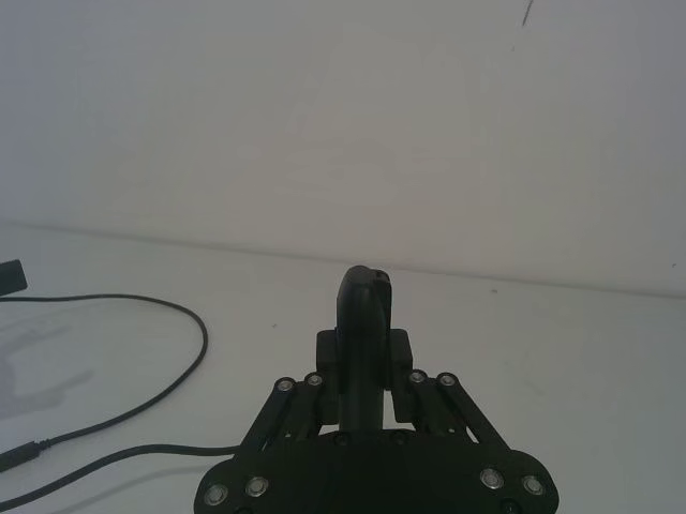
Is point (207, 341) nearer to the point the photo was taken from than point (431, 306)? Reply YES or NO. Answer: YES.
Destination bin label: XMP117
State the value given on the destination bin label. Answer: The destination bin label is XMP117.
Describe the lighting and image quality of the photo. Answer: Dim, slightly hazy and soft
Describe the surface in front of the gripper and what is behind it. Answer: It is a plain white surface with a pale wall behind it.
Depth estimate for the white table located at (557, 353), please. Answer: ~406 mm.
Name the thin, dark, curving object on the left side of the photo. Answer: A black cable
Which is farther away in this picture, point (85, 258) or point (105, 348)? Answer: Point (85, 258).
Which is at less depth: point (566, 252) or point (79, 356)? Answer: Point (79, 356).
